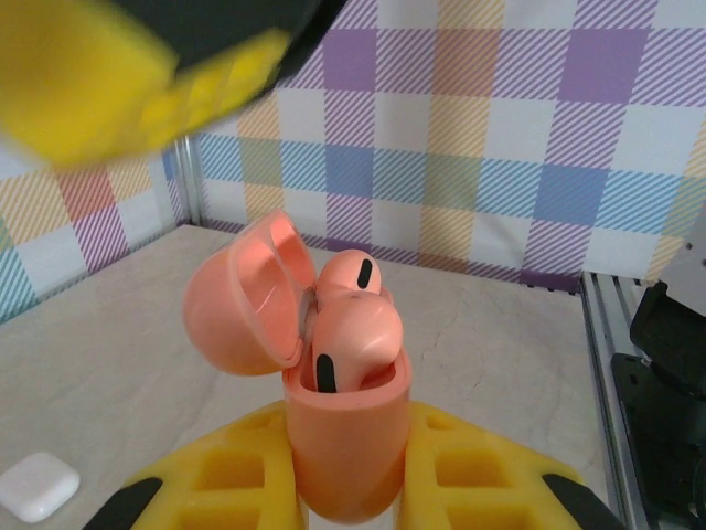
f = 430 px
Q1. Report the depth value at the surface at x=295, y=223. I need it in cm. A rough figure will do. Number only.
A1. 84

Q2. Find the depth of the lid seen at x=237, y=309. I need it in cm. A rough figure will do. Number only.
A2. 6

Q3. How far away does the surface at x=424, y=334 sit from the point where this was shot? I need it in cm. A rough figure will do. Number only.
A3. 54

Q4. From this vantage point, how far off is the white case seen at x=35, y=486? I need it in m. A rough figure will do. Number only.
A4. 0.34

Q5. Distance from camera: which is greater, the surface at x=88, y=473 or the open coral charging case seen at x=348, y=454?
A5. surface at x=88, y=473

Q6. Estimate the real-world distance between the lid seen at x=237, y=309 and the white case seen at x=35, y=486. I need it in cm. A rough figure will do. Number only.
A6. 40

